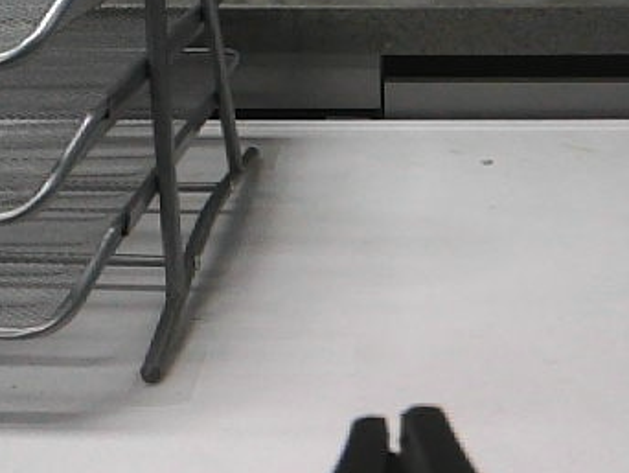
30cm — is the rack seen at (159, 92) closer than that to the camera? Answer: no
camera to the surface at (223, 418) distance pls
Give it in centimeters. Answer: roughly 42.0cm
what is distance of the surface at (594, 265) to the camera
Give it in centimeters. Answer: roughly 52.6cm
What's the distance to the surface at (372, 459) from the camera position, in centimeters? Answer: roughly 9.8cm
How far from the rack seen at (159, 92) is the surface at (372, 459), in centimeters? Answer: roughly 38.4cm
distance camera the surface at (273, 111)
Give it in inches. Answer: roughly 30.2in
